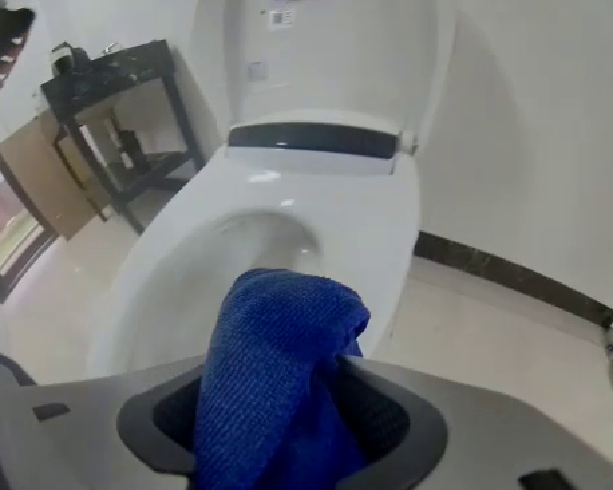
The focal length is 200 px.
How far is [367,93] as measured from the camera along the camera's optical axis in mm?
342

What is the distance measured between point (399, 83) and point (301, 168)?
25.1 centimetres

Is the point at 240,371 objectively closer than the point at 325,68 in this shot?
Yes

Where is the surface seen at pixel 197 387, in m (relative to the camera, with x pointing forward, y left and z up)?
(0.067, 0.045, -0.061)

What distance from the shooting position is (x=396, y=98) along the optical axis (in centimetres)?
32.9

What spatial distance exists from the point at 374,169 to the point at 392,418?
1.131ft

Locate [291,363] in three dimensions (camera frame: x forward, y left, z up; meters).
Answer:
(0.076, 0.006, -0.049)

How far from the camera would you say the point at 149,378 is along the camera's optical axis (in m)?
0.058

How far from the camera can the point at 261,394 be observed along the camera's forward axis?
0.218 ft

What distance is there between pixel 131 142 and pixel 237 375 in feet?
4.473

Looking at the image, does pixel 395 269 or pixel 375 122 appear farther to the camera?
pixel 375 122

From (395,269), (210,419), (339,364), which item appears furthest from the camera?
(395,269)

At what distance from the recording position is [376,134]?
330 mm

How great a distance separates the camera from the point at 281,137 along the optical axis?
0.367 meters

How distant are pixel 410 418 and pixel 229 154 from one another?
0.480 meters

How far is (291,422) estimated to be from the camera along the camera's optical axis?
6.6cm

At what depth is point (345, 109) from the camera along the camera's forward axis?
1.241ft
